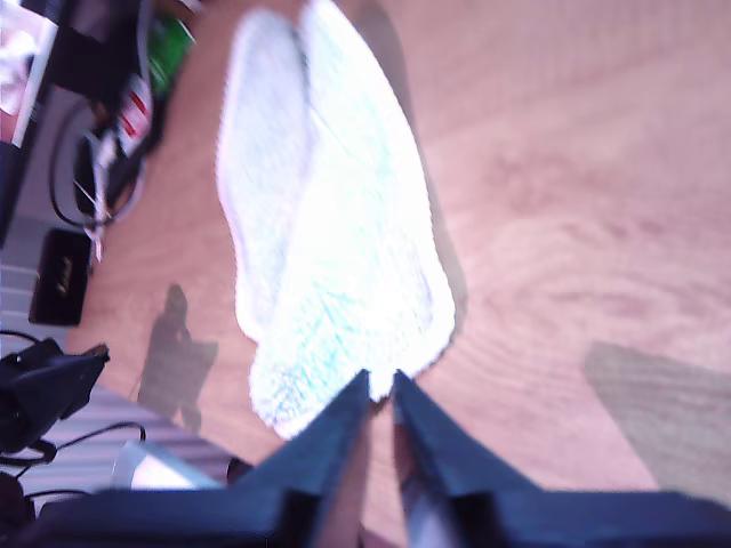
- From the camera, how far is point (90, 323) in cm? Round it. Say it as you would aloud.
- Eighty centimetres
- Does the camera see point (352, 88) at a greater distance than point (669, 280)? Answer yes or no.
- Yes
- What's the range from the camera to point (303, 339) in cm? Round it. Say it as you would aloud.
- Twenty-eight centimetres
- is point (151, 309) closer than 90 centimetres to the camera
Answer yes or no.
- Yes
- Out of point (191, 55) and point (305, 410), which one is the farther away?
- Point (191, 55)
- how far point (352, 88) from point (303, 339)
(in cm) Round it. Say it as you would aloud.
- Fourteen centimetres
